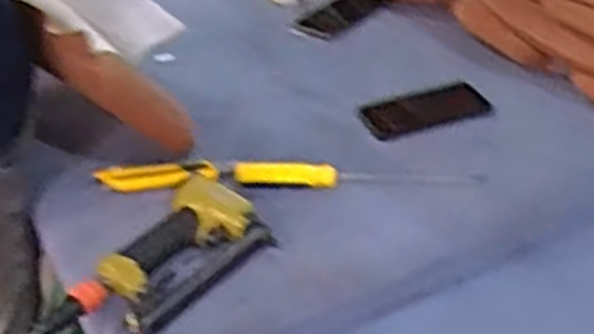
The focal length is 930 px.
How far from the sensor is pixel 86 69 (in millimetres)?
1010

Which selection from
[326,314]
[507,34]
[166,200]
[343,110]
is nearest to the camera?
[326,314]

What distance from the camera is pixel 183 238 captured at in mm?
1001

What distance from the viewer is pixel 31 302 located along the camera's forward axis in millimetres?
1189

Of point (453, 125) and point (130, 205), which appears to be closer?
point (130, 205)

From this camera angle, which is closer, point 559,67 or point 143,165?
point 143,165

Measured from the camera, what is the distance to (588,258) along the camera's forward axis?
3.185ft

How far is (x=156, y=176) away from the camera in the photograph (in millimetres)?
1094

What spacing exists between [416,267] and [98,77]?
0.40 metres

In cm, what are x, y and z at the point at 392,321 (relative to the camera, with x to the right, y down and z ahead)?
(9.4, 15.2, 92.5)

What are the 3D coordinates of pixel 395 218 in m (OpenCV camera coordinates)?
(0.111, 0.058, 1.052)

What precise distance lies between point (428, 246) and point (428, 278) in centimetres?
5.1

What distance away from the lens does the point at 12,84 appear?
1097 millimetres

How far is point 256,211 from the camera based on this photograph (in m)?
1.03

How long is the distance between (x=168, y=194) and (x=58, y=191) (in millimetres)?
144

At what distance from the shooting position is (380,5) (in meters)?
1.51

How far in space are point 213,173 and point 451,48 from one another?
0.46m

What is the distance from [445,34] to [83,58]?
61.5 centimetres

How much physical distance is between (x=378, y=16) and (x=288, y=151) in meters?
0.43

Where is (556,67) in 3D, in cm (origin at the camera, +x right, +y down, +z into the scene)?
(36.1, -13.8, 128.3)

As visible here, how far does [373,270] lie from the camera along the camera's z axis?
0.97 m

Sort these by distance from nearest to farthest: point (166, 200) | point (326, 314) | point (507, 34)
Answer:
point (326, 314), point (166, 200), point (507, 34)

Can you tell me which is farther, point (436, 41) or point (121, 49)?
point (436, 41)
